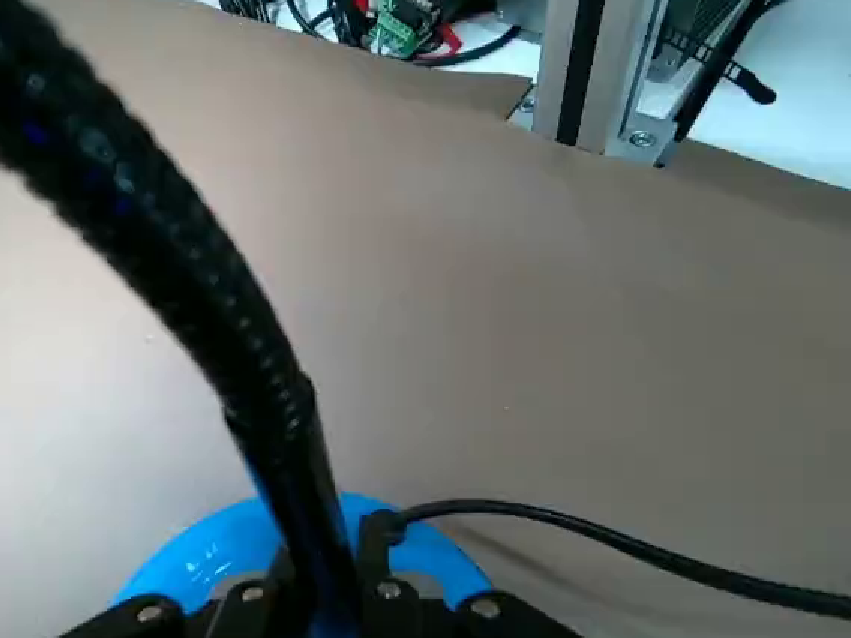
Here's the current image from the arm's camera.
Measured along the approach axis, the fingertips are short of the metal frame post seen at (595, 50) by 9.9 cm.
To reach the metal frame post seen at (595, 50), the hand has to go right.
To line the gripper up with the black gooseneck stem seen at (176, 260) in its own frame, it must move 7.3 cm up.
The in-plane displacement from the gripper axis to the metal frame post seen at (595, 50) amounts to 9.9 cm right and 16.1 cm up.
